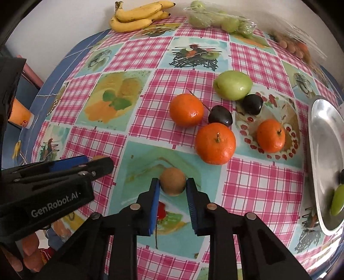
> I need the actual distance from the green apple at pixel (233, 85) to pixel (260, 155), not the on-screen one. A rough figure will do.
~9 cm
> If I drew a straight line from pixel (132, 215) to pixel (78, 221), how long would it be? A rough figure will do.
My estimate is 15 cm.
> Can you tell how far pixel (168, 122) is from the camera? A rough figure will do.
It's 16 cm away.
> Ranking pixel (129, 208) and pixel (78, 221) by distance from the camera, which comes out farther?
It's pixel (78, 221).
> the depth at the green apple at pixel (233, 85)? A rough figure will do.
Somewhere near 13 cm.
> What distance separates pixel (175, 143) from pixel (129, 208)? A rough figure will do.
About 9 cm, straight-line.
